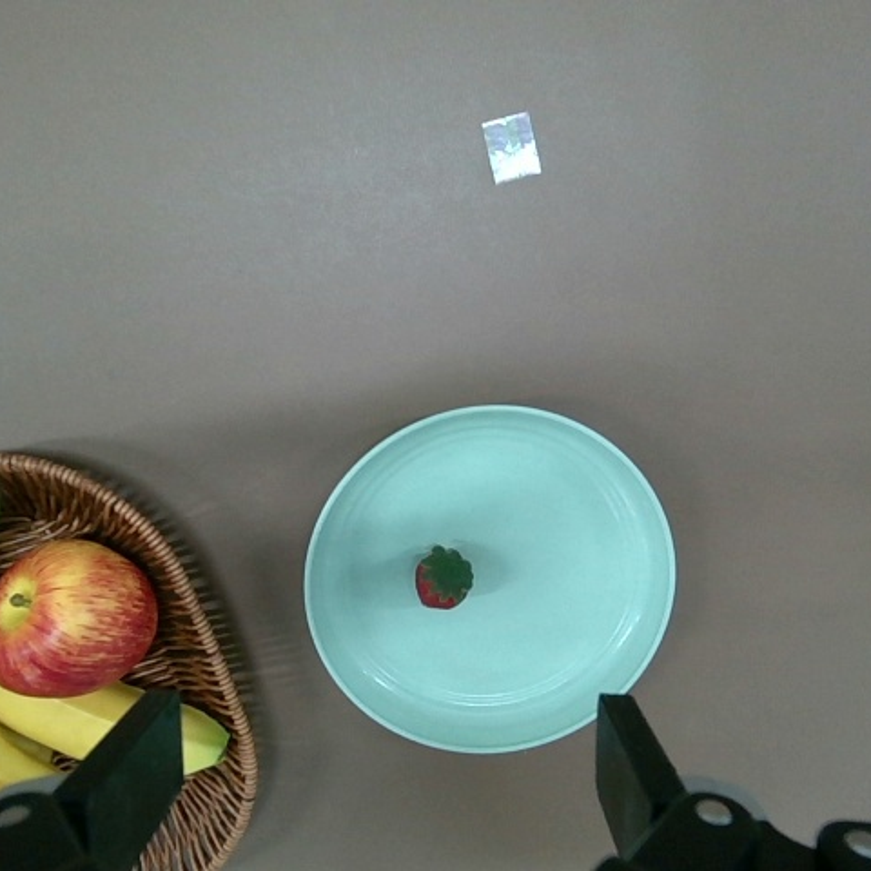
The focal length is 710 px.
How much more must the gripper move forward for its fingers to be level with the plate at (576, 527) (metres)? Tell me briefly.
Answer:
0.222 m along the approach axis.
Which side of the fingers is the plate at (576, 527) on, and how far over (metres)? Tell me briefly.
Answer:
Probably 0.087 m to the right.
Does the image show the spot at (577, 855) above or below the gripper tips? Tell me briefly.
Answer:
The spot at (577, 855) appears below the gripper tips in the image.
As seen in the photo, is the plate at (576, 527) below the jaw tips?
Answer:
No.
